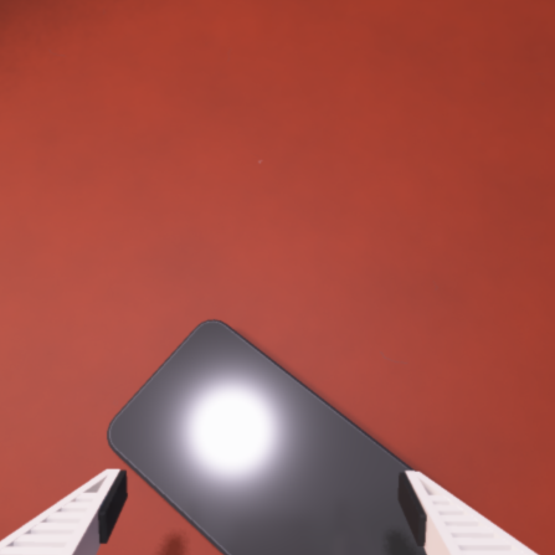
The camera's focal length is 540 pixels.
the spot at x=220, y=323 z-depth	256 millimetres
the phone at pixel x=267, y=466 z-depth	229 millimetres
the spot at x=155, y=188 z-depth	298 millimetres
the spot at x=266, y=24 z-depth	352 millimetres
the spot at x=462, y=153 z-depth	309 millimetres
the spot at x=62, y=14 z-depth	355 millimetres
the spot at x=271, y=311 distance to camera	267 millimetres
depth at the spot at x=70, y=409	246 millimetres
